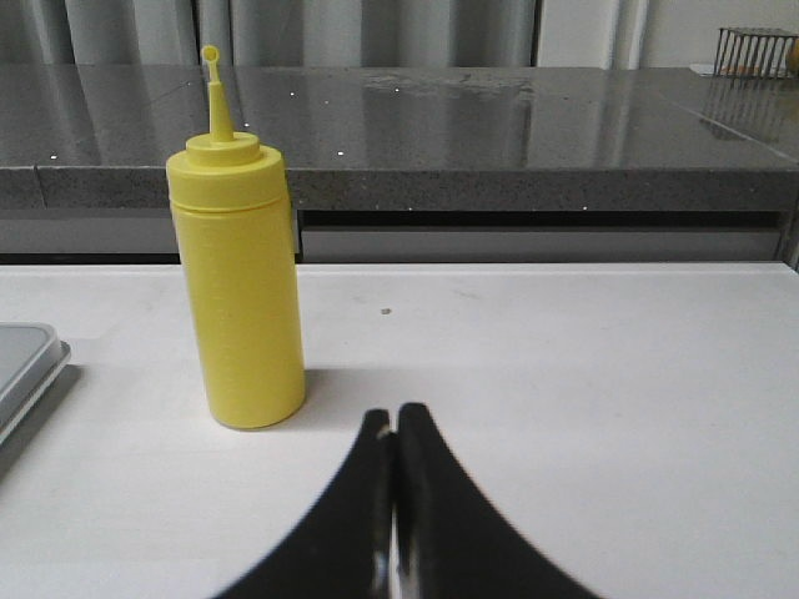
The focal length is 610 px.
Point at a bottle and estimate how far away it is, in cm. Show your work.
Location: (229, 192)
Opposite edges: (179, 245), (290, 228)
Apparent span = sqrt((290 - 179)^2 + (245 - 228)^2) = 112 px
Actual span: about 5.9 cm
Distance from the camera = focal length * actual span / apparent span = 610 * 5.9 / 112 = 32.1 cm
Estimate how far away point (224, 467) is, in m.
0.352
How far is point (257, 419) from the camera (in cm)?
37.5
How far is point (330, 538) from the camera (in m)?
0.072
